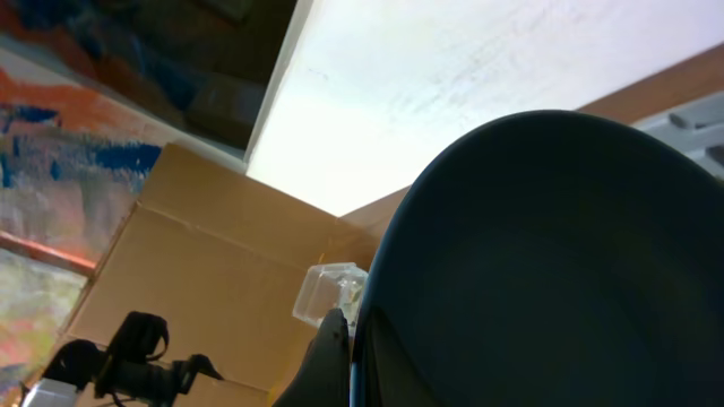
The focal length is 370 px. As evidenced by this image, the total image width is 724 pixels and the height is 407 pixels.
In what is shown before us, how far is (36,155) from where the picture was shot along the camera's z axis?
102.7cm

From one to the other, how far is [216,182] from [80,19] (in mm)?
649

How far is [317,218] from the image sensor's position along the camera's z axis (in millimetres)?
1296

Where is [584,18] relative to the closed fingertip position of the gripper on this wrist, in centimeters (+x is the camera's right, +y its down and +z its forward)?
(22.6, -21.8, 26.8)

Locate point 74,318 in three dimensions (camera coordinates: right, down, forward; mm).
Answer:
(-769, 315, 982)

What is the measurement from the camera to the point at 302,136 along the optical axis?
2.687 ft

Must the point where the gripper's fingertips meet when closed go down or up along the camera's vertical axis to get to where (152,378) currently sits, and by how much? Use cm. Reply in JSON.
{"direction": "down", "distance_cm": 27.2}

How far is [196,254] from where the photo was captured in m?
1.126

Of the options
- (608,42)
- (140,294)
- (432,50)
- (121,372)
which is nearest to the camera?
(608,42)

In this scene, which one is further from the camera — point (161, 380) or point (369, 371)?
point (161, 380)

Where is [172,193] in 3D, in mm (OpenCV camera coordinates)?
(-577, -25, 1134)

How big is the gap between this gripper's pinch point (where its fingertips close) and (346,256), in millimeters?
961

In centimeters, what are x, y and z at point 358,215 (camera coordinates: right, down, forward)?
(-0.1, 4.1, 111.7)

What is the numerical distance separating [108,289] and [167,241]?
199mm

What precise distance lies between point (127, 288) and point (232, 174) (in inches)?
17.79

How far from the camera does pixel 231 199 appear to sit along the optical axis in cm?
119.7

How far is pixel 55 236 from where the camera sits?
1007 mm

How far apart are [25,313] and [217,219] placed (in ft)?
1.740

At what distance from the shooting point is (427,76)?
51.2 cm

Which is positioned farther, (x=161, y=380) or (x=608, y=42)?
(x=161, y=380)

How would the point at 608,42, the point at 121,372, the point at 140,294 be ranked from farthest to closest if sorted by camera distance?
the point at 140,294, the point at 121,372, the point at 608,42

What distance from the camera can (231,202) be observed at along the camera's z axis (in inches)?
47.07

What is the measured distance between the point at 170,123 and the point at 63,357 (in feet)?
2.618

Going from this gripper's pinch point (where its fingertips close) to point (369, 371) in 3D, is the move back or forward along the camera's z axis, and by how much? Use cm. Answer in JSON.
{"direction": "back", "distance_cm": 3.1}

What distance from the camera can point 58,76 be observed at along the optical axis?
3.555 feet

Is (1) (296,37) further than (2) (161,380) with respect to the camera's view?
No

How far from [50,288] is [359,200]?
34.37 inches
